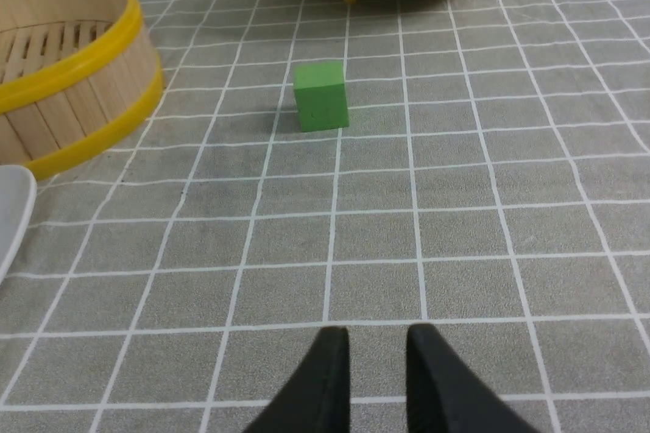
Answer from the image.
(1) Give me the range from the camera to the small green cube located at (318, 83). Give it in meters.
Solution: 0.371
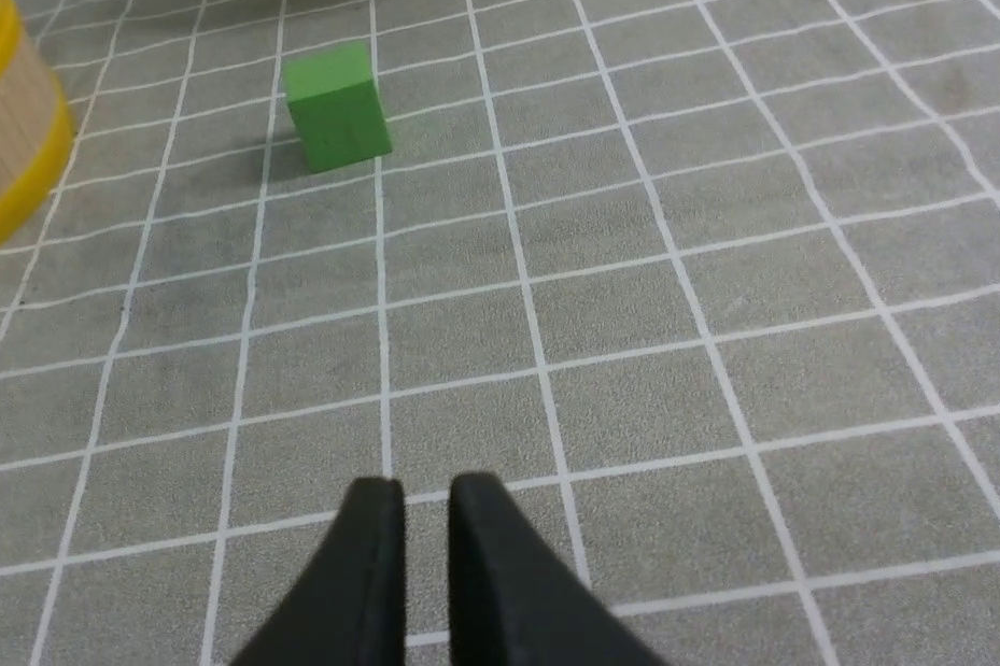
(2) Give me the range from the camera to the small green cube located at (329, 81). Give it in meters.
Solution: 0.378
